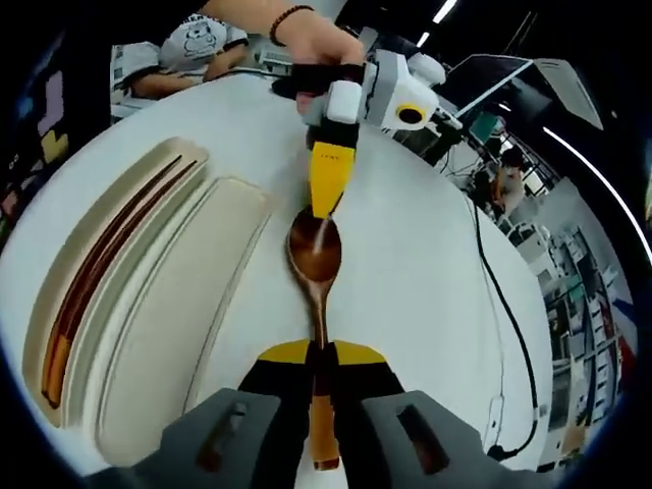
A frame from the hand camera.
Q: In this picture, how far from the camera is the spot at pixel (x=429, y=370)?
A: Maybe 5.6 in.
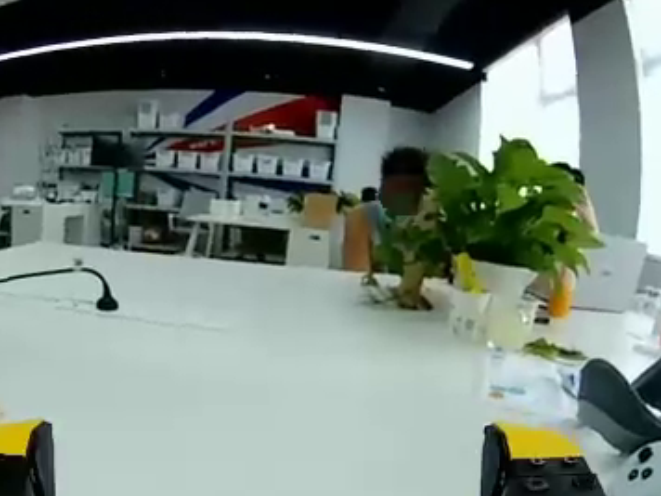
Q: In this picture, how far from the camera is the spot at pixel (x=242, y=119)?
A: Maybe 199.6 in.
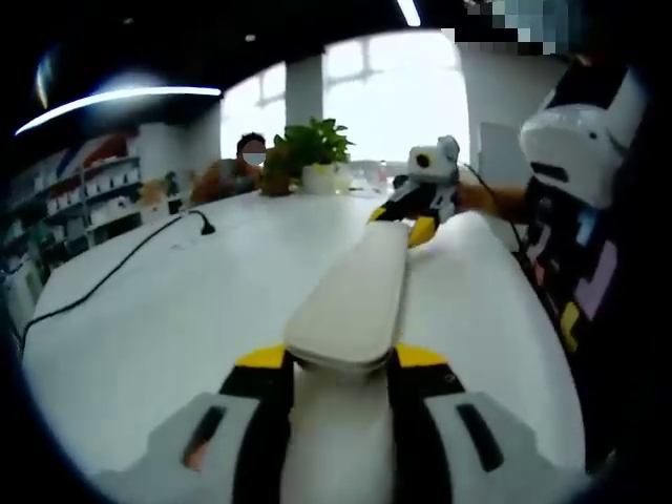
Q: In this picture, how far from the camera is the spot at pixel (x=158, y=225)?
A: Maybe 24.6 in.
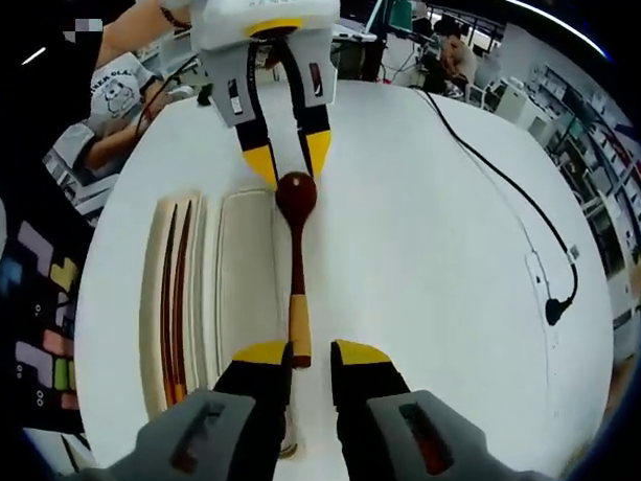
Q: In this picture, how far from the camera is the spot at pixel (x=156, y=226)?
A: Maybe 6.7 in.
